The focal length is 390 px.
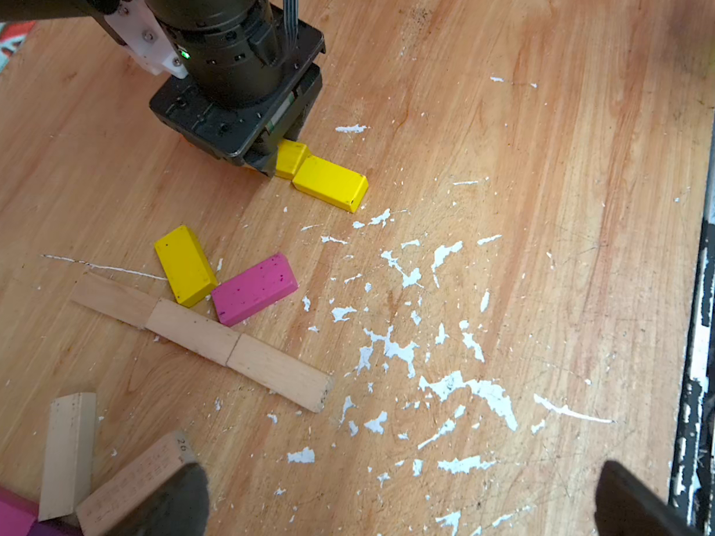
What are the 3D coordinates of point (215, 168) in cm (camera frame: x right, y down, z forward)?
(-12.7, -8.6, 37.4)

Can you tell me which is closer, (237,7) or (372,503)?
(237,7)

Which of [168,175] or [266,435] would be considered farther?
[168,175]

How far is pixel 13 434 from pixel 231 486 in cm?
18.2

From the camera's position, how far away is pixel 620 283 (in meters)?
0.268

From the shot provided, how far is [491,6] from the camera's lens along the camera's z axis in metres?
0.372

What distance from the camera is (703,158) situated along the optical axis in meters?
0.282

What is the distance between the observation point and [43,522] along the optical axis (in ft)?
0.956

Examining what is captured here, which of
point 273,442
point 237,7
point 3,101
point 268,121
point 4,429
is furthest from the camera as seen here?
point 3,101

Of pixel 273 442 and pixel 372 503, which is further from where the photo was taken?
pixel 273 442

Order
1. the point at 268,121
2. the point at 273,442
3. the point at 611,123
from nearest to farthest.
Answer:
the point at 268,121 < the point at 273,442 < the point at 611,123

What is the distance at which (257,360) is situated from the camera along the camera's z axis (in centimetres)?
29.3

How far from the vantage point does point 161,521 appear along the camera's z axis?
0.269ft

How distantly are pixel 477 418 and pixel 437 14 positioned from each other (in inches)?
14.03

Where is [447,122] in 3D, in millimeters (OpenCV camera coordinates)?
(82, -122, 340)

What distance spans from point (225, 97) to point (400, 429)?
9.20 inches

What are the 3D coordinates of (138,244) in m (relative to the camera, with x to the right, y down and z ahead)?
(-0.188, -0.020, 0.364)

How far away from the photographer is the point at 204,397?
1.011 feet

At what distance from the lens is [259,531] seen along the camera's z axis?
0.890 ft

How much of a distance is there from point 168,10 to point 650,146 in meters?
0.348

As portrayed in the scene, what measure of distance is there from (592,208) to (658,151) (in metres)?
0.075

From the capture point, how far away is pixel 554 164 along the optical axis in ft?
1.007

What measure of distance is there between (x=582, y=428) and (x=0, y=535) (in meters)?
0.396
